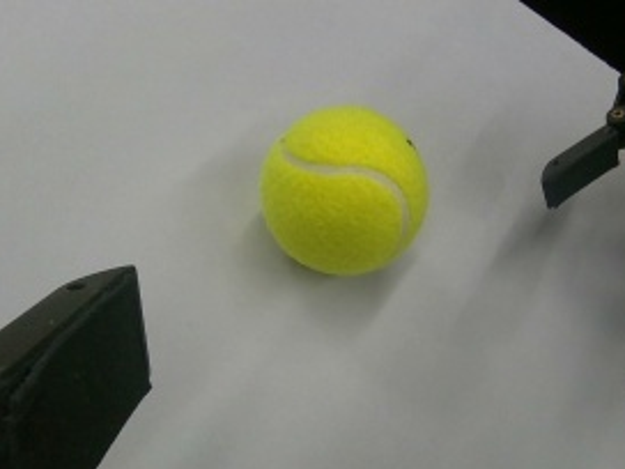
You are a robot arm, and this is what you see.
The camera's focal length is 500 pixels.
For the tennis ball at pixel (343, 180), the width is 62 millimetres.
